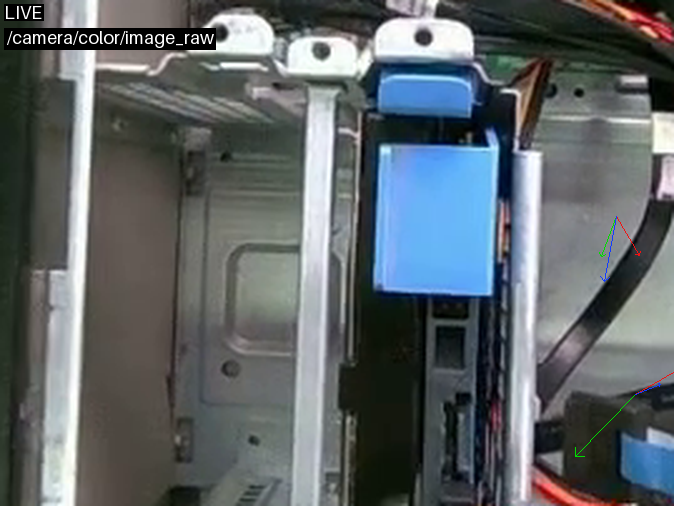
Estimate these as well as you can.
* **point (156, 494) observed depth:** 310 mm
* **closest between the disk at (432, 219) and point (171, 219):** the disk at (432, 219)
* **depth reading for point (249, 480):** 325 mm
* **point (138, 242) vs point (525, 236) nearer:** point (525, 236)
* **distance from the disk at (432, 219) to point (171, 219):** 163 mm
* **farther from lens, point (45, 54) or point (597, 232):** point (597, 232)
